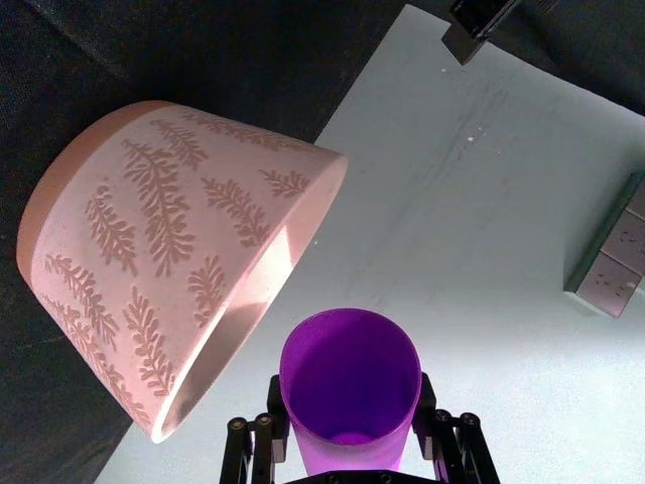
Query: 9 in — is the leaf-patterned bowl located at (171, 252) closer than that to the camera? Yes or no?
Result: yes
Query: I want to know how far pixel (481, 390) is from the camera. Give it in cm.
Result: Approximately 72.4 cm.
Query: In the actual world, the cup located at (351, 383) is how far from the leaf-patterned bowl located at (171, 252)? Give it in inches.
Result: Close to 3.9 in.
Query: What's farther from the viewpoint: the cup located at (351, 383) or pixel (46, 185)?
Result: The more distant is the cup located at (351, 383).
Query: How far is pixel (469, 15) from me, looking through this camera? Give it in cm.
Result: Depth: 18.0 cm.
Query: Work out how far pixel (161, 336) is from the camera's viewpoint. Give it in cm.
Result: It's 11.0 cm away.
